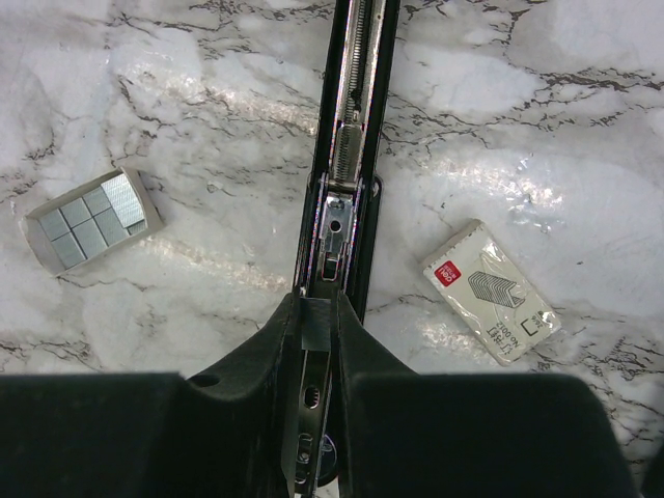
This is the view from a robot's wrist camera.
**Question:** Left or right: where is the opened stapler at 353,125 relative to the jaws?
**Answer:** Right.

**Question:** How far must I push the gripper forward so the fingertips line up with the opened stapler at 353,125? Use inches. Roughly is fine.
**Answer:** 2 inches.

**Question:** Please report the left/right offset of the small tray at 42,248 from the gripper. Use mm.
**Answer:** 128 millimeters to the left.

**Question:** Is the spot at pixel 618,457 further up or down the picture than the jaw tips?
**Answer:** Down.

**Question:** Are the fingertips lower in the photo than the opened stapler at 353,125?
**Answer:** Yes.

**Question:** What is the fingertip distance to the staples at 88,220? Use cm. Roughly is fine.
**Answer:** 12 centimeters.

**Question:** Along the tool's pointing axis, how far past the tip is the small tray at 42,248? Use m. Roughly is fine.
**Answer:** 0.04 meters.

